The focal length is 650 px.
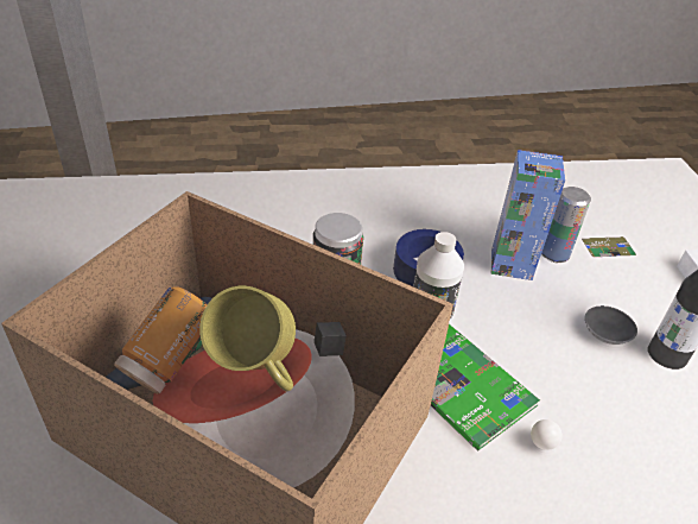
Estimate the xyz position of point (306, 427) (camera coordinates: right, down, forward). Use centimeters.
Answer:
(-5.2, 20.3, 80.2)

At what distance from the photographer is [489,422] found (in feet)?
2.919

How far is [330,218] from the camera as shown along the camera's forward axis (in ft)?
3.403

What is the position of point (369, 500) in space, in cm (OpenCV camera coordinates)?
(2.4, 28.0, 76.5)

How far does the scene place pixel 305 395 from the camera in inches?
32.61

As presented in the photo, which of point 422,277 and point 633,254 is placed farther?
point 633,254

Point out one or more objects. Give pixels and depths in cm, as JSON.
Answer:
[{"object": "block", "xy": [329, 339], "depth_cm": 82.1}, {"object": "book", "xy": [477, 392], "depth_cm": 92.7}, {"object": "can", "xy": [566, 225], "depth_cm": 111.3}, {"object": "plate", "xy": [224, 387], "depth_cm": 77.7}]

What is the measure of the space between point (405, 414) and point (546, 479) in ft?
0.764

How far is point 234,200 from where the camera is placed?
4.140 ft

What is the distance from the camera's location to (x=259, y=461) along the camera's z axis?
0.779m

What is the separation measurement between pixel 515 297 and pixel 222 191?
591 mm

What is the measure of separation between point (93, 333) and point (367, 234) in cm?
53.9

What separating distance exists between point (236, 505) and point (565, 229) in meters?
0.737

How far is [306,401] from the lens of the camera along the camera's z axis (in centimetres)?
82.3

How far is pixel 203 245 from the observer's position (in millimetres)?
941

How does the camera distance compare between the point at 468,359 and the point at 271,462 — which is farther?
the point at 468,359

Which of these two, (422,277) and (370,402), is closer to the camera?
(370,402)

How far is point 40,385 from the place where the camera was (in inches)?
29.40
